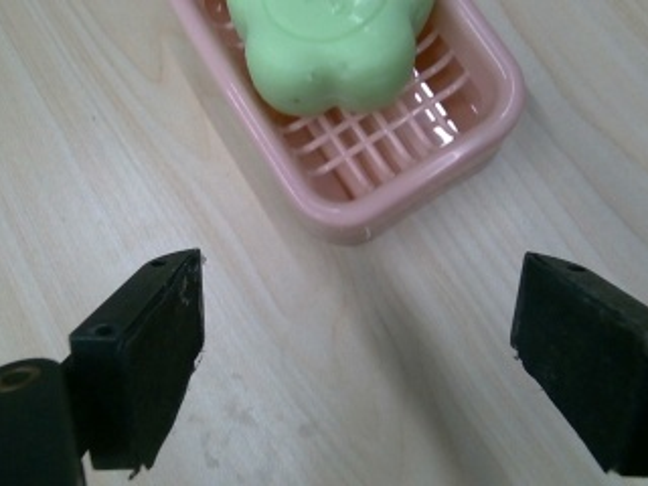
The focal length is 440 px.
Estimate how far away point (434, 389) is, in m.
0.158
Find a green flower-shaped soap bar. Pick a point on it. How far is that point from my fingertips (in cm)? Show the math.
Where the fingertips would meet: pixel (349, 276), depth ≈ 11.2 cm
Green flower-shaped soap bar: pixel (329, 47), depth ≈ 12.6 cm
Ahead = object depth − fingertip depth = 12.6 − 11.2 = 1.4 cm
Right of the fingertips ≈ -0.5 cm
Down from the fingertips ≈ -6.5 cm
Total distance = √(ahead² + right² + down²) = √(1.4² + (-0.5)² + (-6.5)²) = 6.7 cm
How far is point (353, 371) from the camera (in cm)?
16.2
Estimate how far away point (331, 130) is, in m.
0.156
